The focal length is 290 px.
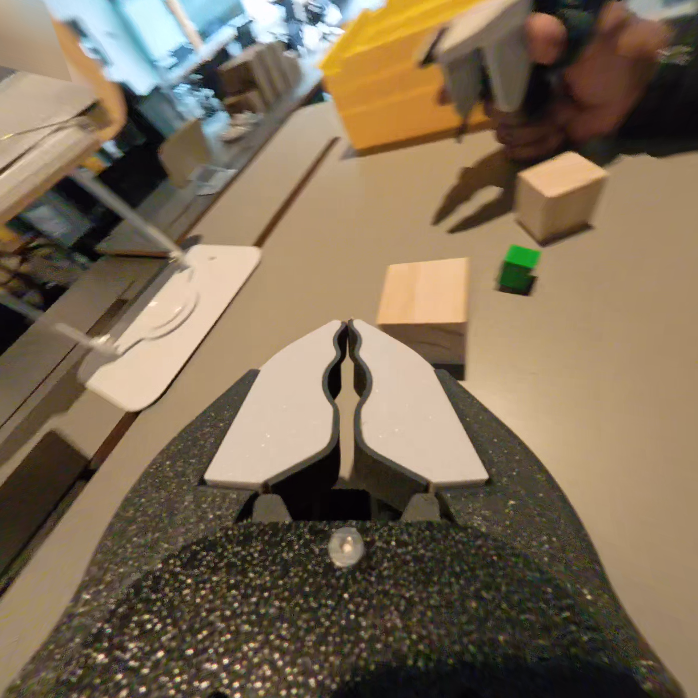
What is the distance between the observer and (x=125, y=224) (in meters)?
1.84

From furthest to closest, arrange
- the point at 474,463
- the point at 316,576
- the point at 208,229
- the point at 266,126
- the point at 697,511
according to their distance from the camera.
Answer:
1. the point at 266,126
2. the point at 208,229
3. the point at 697,511
4. the point at 474,463
5. the point at 316,576

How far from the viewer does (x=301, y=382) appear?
0.09 metres

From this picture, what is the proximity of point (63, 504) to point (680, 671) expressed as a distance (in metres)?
0.40

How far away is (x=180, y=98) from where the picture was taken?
185.68 inches

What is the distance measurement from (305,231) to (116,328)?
270 millimetres

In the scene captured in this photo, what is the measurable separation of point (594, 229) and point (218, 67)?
10.725 ft

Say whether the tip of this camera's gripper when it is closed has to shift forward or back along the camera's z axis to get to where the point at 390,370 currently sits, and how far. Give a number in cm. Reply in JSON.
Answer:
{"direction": "back", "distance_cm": 4.7}

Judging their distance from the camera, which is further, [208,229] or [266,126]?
[266,126]

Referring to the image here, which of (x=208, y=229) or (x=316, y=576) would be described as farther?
(x=208, y=229)

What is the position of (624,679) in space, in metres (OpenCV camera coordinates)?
(0.037, 0.044, 0.039)

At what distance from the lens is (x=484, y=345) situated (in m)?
0.20

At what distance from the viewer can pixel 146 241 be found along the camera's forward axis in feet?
5.14

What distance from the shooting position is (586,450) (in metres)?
0.15

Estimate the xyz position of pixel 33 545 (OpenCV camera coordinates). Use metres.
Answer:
(-0.261, 0.162, 0.242)

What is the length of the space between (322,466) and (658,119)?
1.218ft

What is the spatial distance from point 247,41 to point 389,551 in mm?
5526

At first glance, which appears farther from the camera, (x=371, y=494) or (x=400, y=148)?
(x=400, y=148)

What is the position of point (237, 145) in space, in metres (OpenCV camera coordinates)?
(-0.735, -1.342, 1.932)

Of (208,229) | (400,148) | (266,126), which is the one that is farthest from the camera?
(266,126)

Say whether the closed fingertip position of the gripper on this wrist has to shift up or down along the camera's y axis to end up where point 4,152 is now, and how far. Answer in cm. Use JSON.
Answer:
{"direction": "up", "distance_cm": 16.0}

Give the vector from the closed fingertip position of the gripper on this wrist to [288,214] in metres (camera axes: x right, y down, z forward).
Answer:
(-0.081, -0.171, 0.248)

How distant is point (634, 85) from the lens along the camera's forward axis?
221 millimetres

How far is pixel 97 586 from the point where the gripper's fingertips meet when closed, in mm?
115

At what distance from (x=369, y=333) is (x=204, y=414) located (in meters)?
0.07

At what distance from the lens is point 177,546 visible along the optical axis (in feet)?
0.17

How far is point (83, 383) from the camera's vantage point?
337 mm
